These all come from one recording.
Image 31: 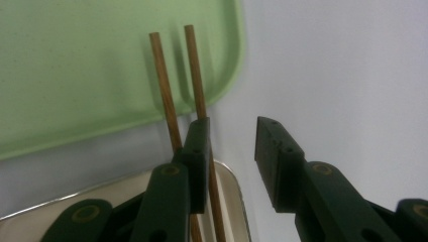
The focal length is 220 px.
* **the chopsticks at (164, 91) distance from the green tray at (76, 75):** 4 cm.
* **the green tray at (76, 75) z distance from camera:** 11 cm.
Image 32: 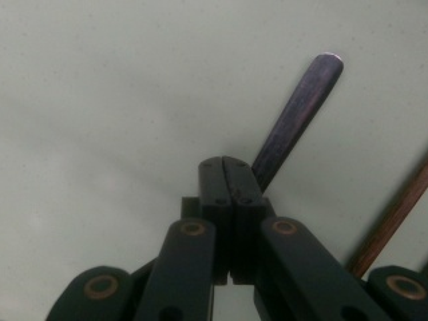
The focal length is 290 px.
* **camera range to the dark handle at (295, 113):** 10 cm.
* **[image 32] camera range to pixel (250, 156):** 10 cm.
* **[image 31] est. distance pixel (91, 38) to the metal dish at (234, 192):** 12 cm.
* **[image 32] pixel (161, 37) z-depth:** 10 cm.
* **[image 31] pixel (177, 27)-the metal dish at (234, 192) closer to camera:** Pixel (177, 27).
